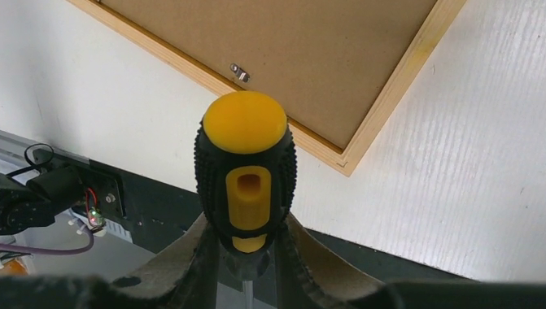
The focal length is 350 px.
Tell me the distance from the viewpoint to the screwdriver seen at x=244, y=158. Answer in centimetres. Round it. Roughly 9 centimetres.
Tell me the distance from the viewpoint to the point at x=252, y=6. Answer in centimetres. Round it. Roughly 30 centimetres.
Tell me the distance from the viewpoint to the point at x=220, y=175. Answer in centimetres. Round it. Roughly 10 centimetres.
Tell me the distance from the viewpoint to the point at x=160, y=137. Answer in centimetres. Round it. Roughly 41 centimetres.
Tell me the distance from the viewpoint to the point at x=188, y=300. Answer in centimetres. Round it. Roughly 6 centimetres.
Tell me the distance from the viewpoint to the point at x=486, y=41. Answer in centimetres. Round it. Roughly 24 centimetres.
